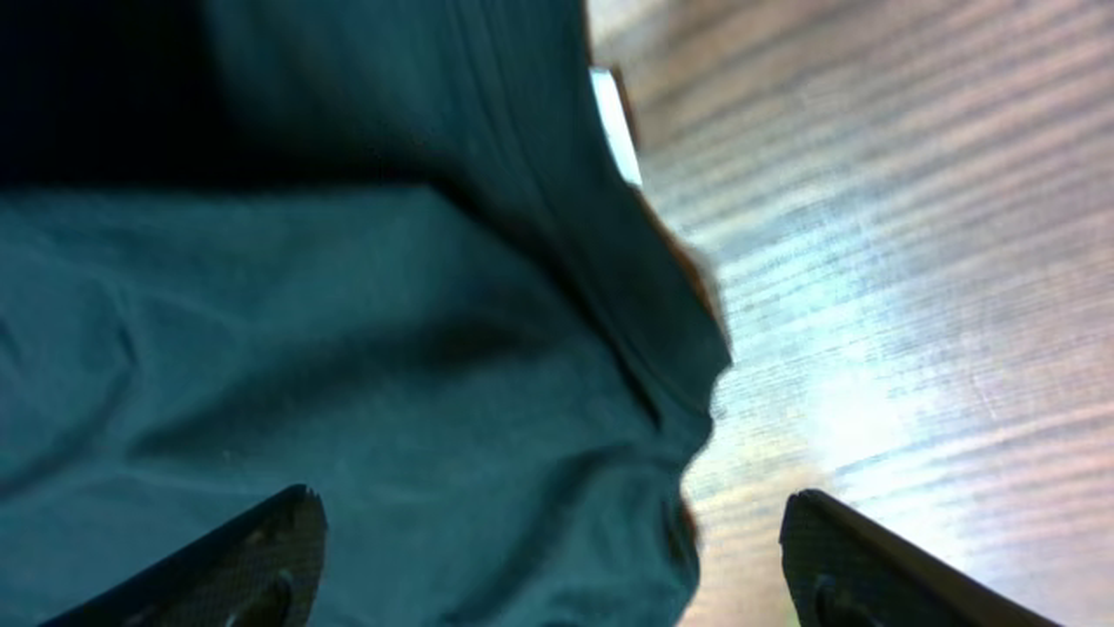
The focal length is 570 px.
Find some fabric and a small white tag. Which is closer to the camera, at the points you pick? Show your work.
Fabric: at (348, 349), depth ~ 17.7 cm
Small white tag: at (613, 121), depth ~ 12.8 cm
Compare the depths: 12.8 < 17.7
Closer: small white tag
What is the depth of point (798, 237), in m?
0.14
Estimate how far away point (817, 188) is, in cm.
13.1
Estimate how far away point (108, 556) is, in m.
0.26
